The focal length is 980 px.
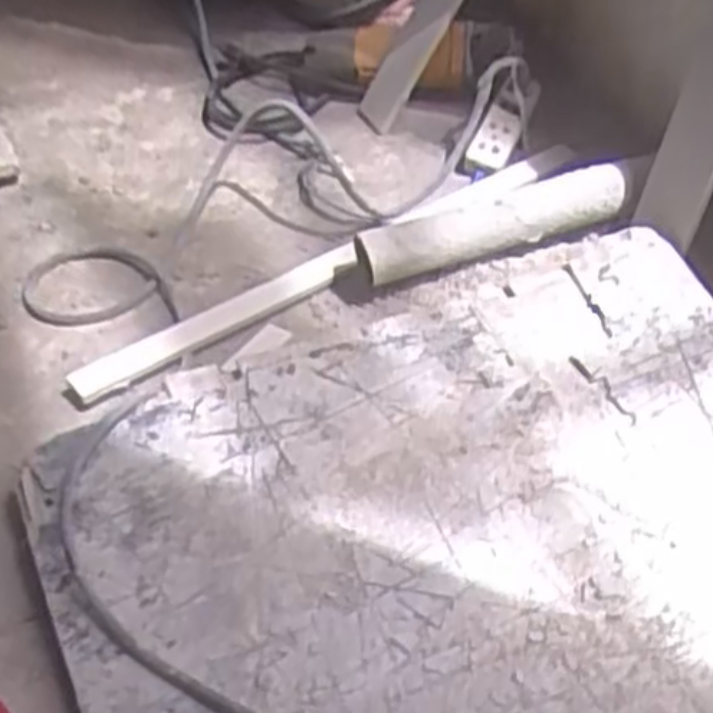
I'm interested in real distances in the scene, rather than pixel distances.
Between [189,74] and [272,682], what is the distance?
2.530 ft

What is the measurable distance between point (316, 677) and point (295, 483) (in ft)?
0.537

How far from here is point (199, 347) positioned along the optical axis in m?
0.885

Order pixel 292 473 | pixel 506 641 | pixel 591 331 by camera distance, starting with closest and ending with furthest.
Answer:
pixel 506 641
pixel 292 473
pixel 591 331

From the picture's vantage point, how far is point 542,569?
2.273 feet

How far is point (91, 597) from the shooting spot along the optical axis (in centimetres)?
68.7

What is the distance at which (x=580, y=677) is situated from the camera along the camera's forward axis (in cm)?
63.0

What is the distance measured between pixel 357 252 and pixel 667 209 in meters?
0.284

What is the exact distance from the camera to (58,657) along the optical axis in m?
0.678

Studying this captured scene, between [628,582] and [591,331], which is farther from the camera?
[591,331]

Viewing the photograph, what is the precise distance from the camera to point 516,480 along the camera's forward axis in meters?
0.749

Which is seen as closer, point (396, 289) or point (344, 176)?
point (396, 289)

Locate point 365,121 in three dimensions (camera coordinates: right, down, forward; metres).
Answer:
(0.014, -0.248, 1.120)

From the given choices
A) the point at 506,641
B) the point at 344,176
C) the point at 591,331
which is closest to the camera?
the point at 506,641

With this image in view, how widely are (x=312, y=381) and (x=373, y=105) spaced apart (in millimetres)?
405

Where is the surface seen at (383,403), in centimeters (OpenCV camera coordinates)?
(2.2, 3.9, 80.3)

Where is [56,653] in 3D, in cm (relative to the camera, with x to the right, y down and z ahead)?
(-20.7, 20.6, 67.8)

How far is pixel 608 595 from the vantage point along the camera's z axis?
671 mm

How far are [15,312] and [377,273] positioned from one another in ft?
1.085

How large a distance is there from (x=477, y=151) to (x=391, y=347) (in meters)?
0.303

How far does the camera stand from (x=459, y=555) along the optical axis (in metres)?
0.708

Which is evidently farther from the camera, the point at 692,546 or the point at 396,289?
the point at 396,289

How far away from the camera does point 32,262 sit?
3.216 feet
